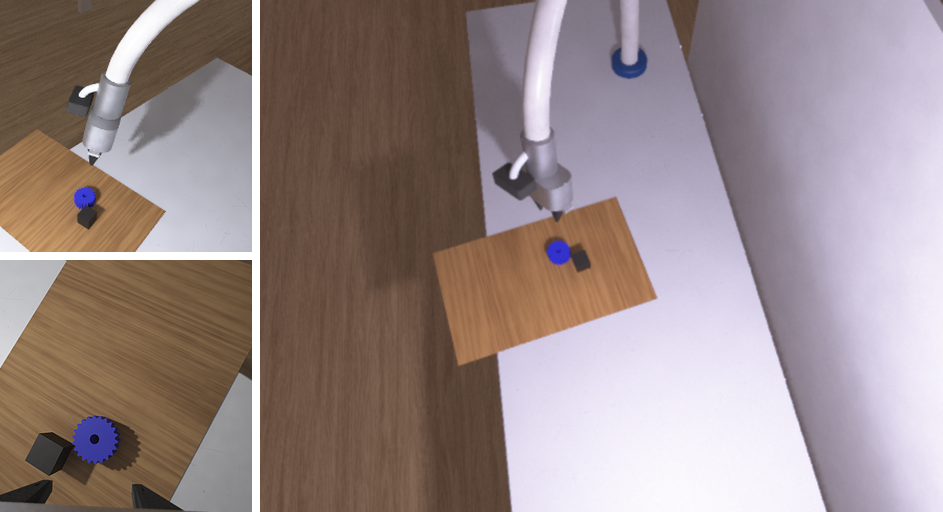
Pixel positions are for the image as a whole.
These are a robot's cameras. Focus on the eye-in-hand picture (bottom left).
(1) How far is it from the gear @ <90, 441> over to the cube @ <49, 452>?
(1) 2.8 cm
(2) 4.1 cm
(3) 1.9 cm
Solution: (2)
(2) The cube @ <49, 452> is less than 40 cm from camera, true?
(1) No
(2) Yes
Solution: (2)
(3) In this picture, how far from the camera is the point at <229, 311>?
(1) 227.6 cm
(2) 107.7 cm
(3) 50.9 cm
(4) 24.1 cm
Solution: (4)
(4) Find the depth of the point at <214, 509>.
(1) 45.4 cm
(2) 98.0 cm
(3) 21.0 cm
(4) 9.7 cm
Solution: (3)
